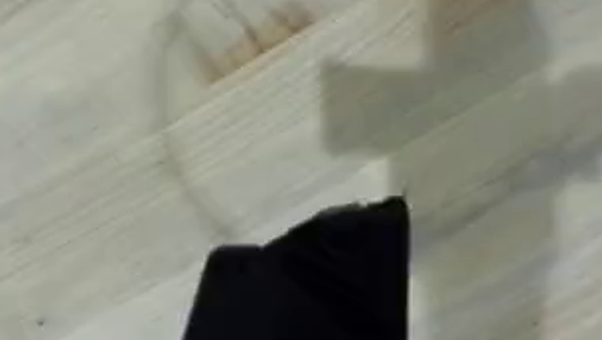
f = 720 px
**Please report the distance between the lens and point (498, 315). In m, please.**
Close to 0.466 m.

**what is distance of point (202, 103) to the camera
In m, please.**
Approximately 0.454 m.

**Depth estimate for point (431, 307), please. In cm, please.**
The camera is 46.9 cm from point (431, 307).

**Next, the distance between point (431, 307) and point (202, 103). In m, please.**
0.196 m

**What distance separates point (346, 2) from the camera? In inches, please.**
Roughly 17.0 in from the viewpoint.

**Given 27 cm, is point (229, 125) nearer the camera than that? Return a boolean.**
False

